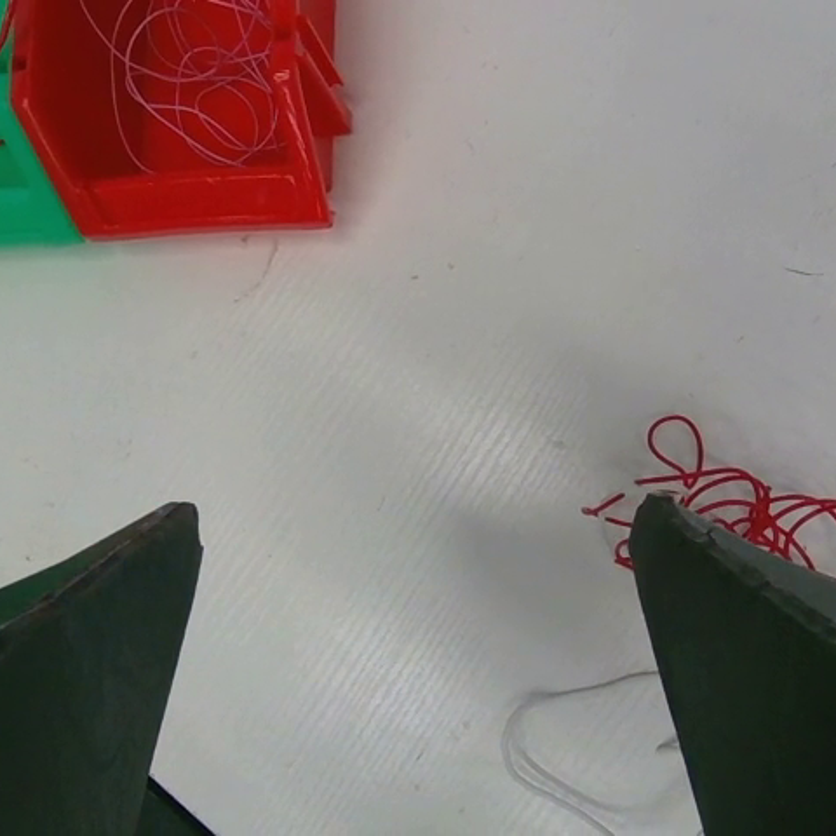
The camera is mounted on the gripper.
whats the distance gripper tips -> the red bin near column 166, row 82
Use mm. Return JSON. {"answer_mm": 312}
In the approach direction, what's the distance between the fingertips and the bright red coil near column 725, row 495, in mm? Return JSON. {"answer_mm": 90}
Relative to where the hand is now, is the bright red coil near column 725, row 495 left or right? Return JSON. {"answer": "right"}
